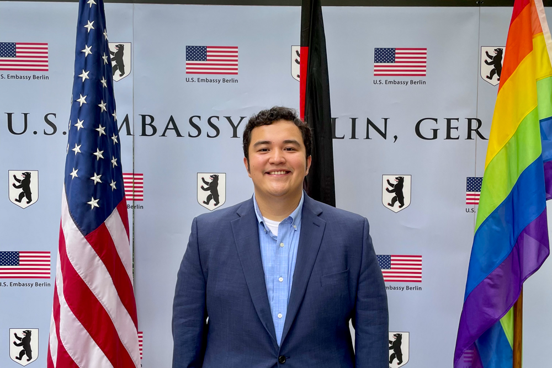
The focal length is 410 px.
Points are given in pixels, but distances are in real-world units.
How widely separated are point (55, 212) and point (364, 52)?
81.8 inches

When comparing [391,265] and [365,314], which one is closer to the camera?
[365,314]

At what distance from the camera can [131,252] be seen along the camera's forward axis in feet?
7.50

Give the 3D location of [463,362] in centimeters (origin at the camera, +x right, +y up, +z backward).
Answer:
(85, -81, -187)

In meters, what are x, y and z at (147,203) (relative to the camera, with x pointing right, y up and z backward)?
(-0.77, -0.12, -2.47)

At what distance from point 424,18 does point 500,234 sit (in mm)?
1355

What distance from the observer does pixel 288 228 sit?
146 centimetres

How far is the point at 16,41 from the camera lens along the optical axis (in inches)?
95.7

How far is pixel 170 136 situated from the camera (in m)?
2.45

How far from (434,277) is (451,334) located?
36cm

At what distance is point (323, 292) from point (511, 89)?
1.29 m

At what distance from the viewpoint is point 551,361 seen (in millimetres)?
2521

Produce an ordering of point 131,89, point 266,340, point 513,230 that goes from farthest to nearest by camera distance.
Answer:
point 131,89 → point 513,230 → point 266,340

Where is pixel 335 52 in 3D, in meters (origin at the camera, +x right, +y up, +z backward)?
(0.35, 0.79, -2.46)

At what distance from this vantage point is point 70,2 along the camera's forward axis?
243cm

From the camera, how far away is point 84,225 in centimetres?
187

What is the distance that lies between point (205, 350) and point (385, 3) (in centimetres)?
211

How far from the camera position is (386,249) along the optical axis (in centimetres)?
249

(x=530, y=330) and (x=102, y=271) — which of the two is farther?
(x=530, y=330)

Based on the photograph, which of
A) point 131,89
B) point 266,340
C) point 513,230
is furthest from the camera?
point 131,89

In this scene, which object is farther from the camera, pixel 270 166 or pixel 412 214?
pixel 412 214

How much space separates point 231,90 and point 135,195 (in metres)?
0.85
